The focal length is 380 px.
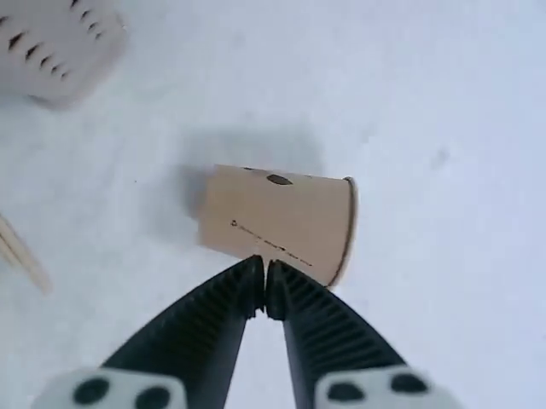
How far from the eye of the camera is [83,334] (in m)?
0.258

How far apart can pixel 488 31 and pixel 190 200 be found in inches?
10.31

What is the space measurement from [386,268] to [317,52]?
0.574 feet

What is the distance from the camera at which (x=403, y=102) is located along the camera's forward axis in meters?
0.292

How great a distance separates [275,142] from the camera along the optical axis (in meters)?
0.270

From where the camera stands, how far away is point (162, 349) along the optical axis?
0.087 m

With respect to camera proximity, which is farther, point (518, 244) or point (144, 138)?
point (518, 244)

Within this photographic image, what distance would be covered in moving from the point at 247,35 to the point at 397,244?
194 millimetres

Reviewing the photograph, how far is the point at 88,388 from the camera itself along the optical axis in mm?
73

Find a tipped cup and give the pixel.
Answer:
(277, 221)

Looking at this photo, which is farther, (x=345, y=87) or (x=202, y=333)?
(x=345, y=87)

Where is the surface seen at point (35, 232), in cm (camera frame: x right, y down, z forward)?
(-15.3, 1.7, 23.9)

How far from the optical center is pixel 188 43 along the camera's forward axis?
0.245m

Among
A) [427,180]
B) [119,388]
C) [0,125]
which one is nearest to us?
[119,388]

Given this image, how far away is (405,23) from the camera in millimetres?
281

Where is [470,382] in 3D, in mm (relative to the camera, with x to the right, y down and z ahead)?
(174, 164, 356)

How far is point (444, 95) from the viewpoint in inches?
11.79

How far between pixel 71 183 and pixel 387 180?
0.221m
